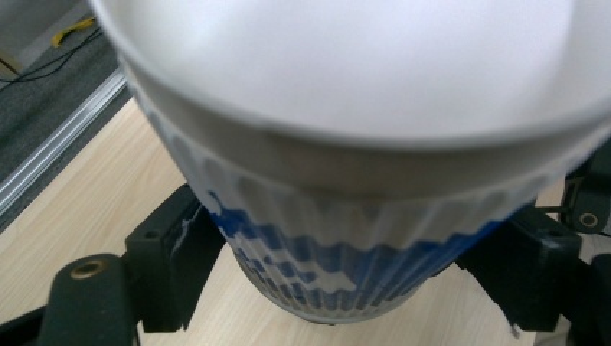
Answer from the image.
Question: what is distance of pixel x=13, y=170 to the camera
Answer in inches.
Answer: The depth is 45.4 in.

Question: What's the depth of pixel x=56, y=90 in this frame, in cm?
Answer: Somewhere near 129.7 cm.

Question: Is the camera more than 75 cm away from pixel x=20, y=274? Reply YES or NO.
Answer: NO

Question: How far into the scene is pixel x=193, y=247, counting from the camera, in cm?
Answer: Around 7.8 cm.

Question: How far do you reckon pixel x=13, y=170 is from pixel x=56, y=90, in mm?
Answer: 371 mm or so.

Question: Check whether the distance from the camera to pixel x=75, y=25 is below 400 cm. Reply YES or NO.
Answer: YES

